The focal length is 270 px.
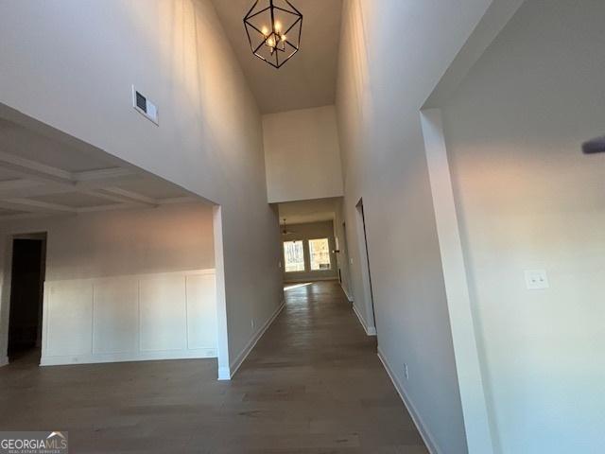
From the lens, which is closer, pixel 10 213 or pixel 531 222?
pixel 531 222

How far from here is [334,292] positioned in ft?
29.5

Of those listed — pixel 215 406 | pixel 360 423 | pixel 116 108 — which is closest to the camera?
pixel 116 108

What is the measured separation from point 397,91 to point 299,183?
4.55 meters

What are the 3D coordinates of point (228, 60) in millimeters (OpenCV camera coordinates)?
(-1206, -2711, 4398)

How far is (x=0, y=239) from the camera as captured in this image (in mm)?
4535

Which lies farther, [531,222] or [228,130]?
[228,130]

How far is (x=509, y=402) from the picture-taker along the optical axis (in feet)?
4.87

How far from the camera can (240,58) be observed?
16.0ft

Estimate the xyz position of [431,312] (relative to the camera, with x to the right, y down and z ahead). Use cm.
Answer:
(78, 52, 165)

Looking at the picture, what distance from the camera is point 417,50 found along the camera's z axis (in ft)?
4.84

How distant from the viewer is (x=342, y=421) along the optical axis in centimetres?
222

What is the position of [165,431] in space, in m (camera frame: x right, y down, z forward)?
(-1.14, 1.70, 2.25)

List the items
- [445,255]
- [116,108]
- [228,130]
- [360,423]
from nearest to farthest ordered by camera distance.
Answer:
[445,255] → [116,108] → [360,423] → [228,130]

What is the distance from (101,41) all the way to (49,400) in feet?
12.0

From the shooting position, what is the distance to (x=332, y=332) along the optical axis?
15.4 ft

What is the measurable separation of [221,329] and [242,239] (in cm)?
141

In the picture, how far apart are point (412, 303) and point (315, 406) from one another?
136cm

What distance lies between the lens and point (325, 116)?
645 cm

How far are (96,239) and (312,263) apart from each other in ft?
32.9

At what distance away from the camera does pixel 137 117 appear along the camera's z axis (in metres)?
1.91

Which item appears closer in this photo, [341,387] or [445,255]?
[445,255]

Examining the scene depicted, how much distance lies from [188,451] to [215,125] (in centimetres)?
338
